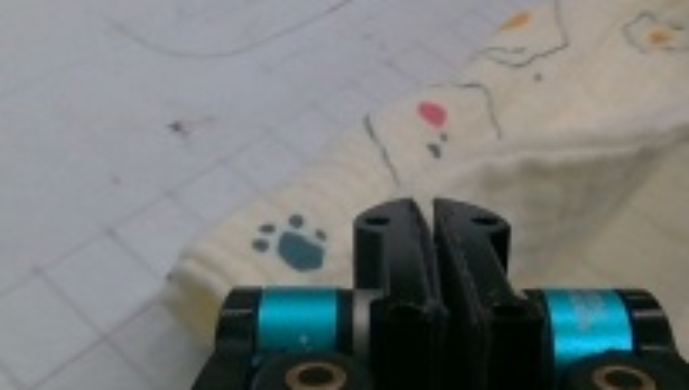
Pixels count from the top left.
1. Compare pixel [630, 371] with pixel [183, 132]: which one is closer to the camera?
pixel [630, 371]
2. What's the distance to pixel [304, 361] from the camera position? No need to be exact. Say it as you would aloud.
three inches
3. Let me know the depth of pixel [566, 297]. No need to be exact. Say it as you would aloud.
three inches
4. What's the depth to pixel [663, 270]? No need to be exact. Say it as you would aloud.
nine inches
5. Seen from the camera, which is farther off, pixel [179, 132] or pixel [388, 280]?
pixel [179, 132]
